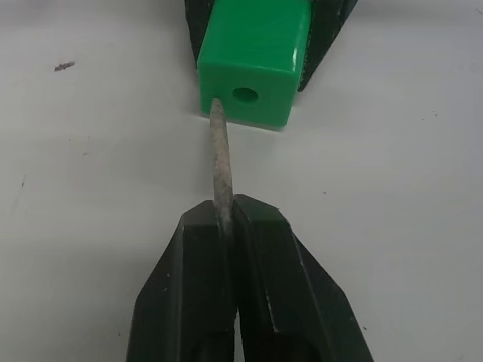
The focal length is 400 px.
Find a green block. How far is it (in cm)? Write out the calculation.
Position in the image: (252, 57)
Opposite edges: (202, 48), (302, 64)
Apparent size = √((302 - 202)² + (64 - 48)²) = 101 px
True size ≈ 2.8 cm
Depth = focal length × true size / apparent size = 400 × 2.8 / 101 = 11.1 cm
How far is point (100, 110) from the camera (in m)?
0.138
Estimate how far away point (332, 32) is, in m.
0.115
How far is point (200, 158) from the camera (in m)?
0.128
